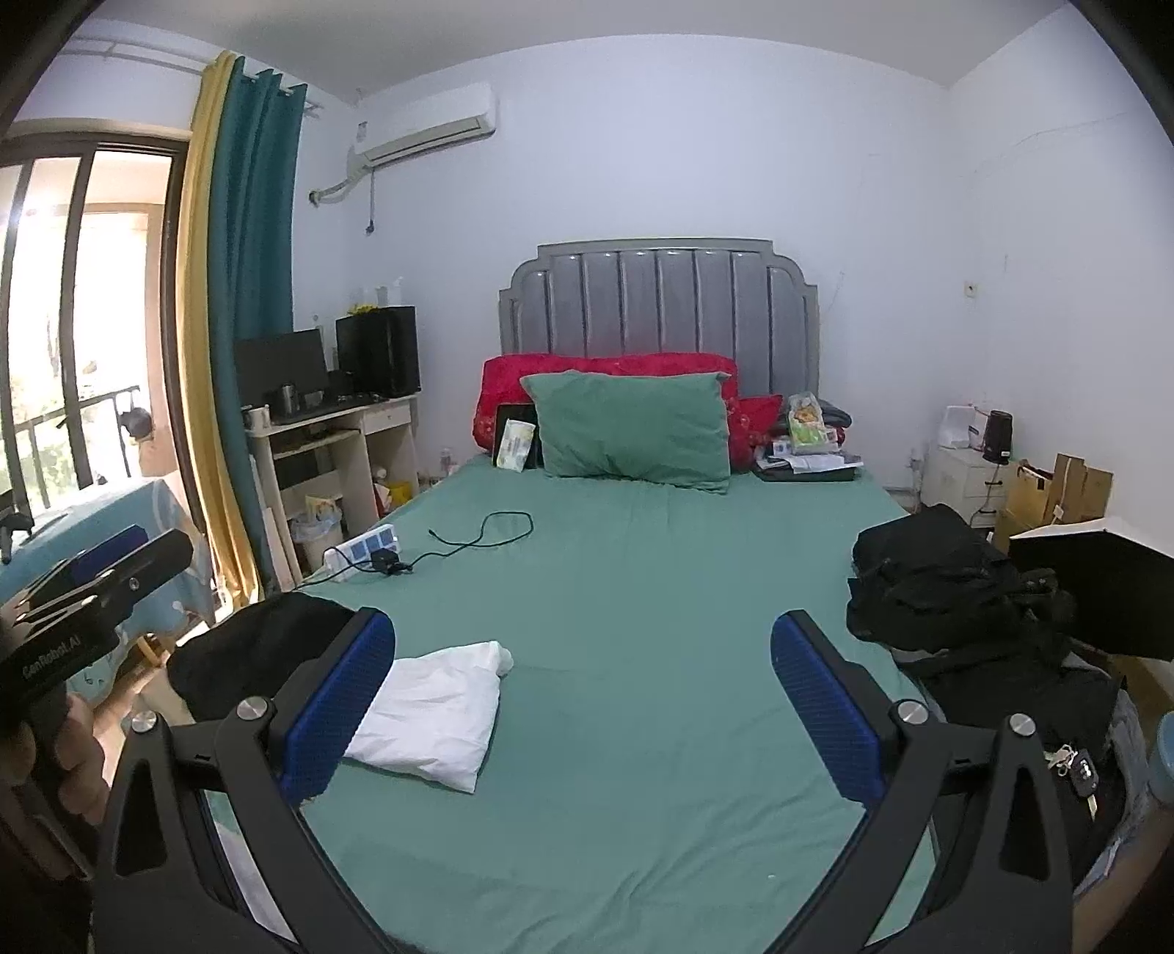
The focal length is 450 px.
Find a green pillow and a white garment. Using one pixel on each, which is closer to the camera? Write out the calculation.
Green pillow: at (601, 425), depth ≈ 140.3 cm
White garment: at (430, 717), depth ≈ 46.7 cm
Comparison: 46.7 < 140.3
Closer to the camera: white garment
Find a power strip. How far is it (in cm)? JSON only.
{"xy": [381, 538], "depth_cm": 95.2}
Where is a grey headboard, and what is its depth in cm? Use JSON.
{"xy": [735, 299], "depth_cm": 175.3}
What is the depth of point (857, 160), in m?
1.423
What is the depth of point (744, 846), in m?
0.320
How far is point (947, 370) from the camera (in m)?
1.658
